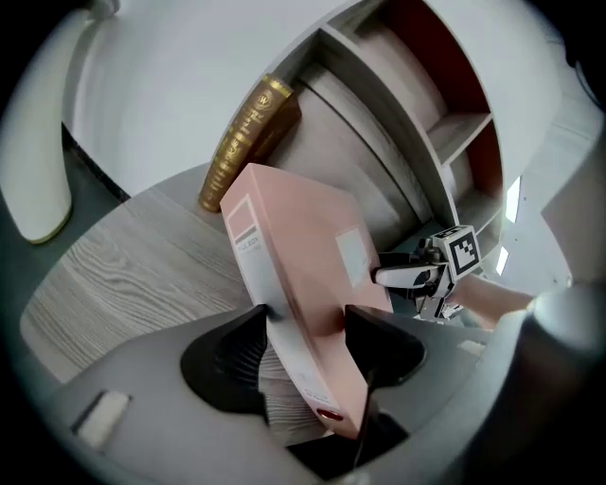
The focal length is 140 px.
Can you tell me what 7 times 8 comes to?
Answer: 56
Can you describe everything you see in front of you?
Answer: A pink binder or box file is between the dark fingers of my gripper, above a grey wood-grain surface. Behind it, a brown book with gold lettering stands by a grey shelf unit with some reddish panels. Another gripper with a black-and-white square marker is on the right, and part of a white chair or similar curved object is on the left.
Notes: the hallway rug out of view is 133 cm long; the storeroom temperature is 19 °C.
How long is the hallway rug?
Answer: 133 cm
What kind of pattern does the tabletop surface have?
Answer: It has a grey wood-grain pattern.
Along the viewing direction, how far away is the spot at pixel x=294, y=255? Answer in inches. Digits only.
Answer: 3.4
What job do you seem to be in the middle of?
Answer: Handling books or files at a shelf
How far is it from the spot at pixel x=294, y=255 over to the gold-spined book at pixel x=245, y=142? Answer in inches. Digits only.
Answer: 6.9
The spot at pixel x=203, y=196 and the spot at pixel x=237, y=298: distance? Answer in inches. Digits only.
Answer: 6.9
